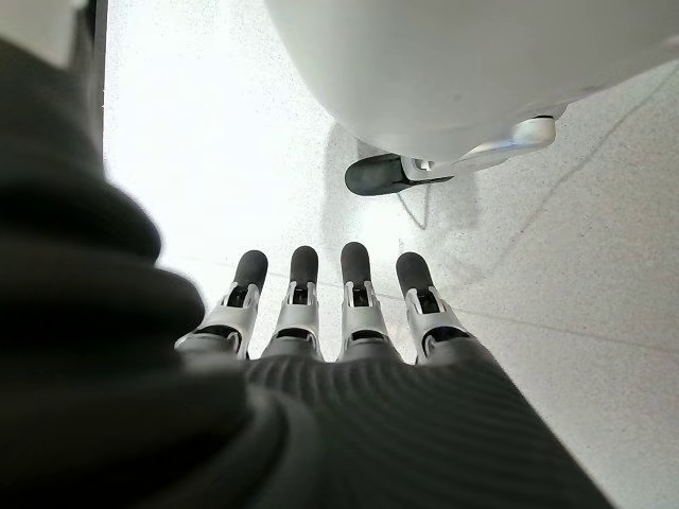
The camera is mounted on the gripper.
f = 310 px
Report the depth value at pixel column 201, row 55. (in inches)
10.9in

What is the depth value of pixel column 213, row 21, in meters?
0.271m

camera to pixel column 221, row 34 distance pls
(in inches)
10.7in

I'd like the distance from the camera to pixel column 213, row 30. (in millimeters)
272mm

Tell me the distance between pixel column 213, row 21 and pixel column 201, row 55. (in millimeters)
29mm

